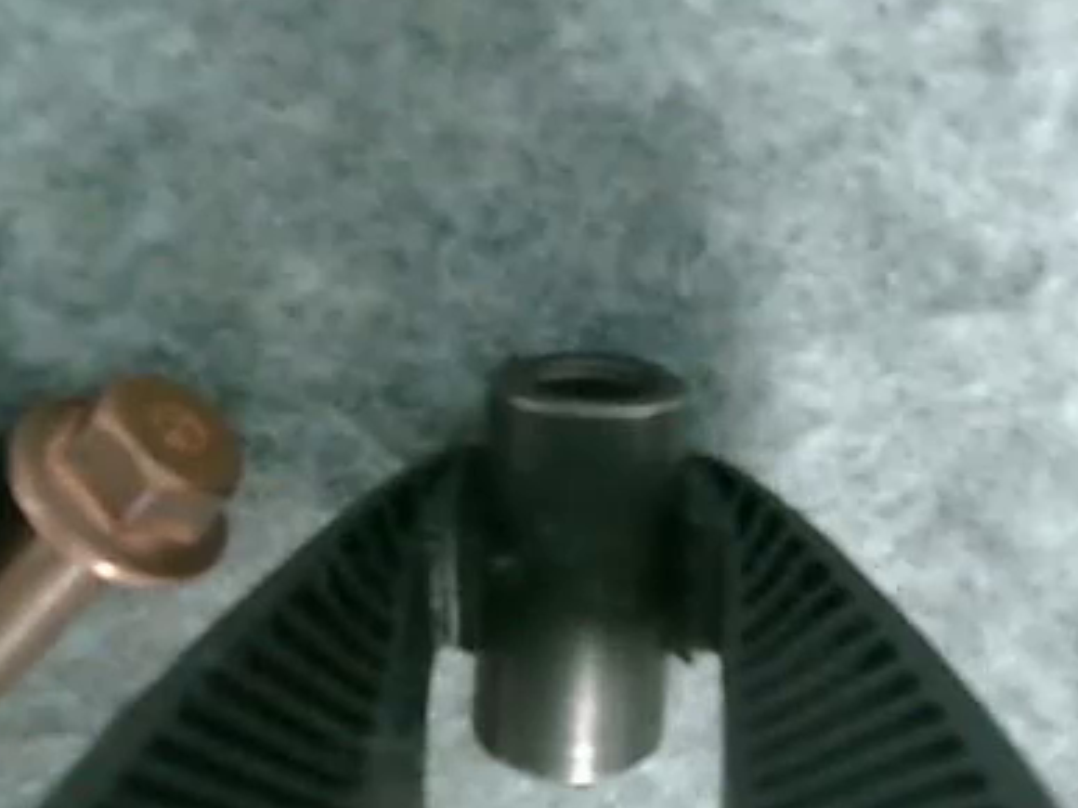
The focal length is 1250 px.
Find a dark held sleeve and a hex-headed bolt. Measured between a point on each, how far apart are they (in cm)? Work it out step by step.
Dark held sleeve: at (572, 658), depth ≈ 10.8 cm
Hex-headed bolt: at (126, 480), depth ≈ 10.5 cm
Offset in the image plane ≈ 4.0 cm
Depth offset = 10.8 - 10.5 = 0.3 cm
Distance = sqrt(offset in the image plane^2 + depth offset^2) = sqrt(4.0^2 + 0.3^2) = 4.0 cm
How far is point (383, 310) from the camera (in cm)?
11.7
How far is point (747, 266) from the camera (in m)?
0.116
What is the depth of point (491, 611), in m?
0.111
